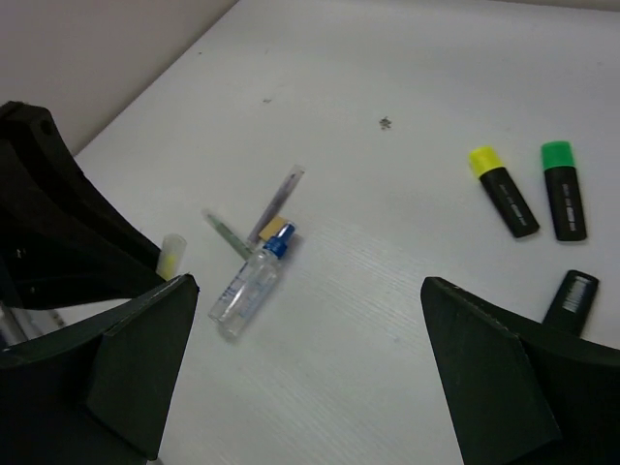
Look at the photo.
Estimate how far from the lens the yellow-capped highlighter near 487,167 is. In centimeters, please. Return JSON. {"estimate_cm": 38.1}
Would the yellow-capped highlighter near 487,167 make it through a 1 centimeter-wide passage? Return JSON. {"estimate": false}
